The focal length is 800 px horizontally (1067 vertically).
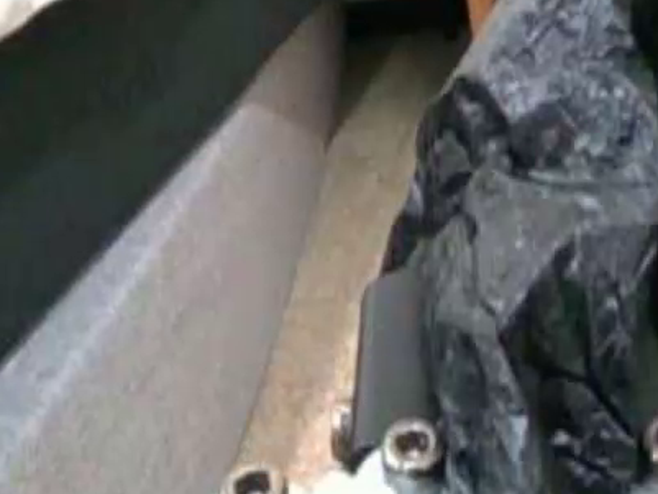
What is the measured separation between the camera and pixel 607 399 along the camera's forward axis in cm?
9.8

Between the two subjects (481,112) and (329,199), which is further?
(329,199)

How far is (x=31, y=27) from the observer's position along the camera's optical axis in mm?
459

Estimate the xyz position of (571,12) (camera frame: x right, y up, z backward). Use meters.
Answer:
(0.037, 0.026, -0.118)

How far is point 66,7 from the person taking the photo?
0.48 metres

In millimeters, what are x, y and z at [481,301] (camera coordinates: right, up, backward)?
(20, -5, -101)

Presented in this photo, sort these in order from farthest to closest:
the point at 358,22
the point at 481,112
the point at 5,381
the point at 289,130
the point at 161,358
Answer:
the point at 358,22 → the point at 289,130 → the point at 161,358 → the point at 5,381 → the point at 481,112

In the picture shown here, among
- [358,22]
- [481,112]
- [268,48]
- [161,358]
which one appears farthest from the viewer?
[358,22]

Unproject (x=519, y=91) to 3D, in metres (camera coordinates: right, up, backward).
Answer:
(0.028, 0.017, -0.114)

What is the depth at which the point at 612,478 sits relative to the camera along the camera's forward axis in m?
0.10

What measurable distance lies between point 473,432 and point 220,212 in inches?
21.94

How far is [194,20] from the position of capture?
60.7cm

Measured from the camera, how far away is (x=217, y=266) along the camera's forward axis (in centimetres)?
63.6

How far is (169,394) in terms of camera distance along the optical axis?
1.819 ft

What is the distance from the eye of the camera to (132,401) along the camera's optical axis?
51.0 centimetres

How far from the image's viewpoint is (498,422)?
0.10m

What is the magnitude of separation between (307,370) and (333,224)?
207 mm

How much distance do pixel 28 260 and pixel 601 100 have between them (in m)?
0.42

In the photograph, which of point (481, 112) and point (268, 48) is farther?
point (268, 48)

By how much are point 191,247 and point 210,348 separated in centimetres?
6.2

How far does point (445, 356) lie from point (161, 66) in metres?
0.50

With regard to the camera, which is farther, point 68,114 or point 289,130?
point 289,130

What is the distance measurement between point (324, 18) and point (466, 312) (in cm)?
100.6
